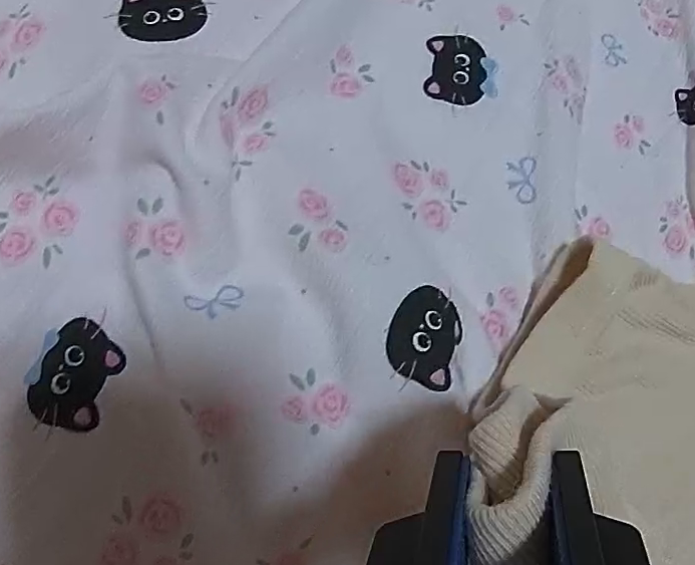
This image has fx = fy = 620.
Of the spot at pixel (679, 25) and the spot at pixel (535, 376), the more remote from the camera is the spot at pixel (679, 25).
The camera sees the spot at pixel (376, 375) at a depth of 17.8 centimetres.
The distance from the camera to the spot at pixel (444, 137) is 22.2 centimetres.
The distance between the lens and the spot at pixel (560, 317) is 19.4 centimetres.
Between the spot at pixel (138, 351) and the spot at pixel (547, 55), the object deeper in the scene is the spot at pixel (547, 55).
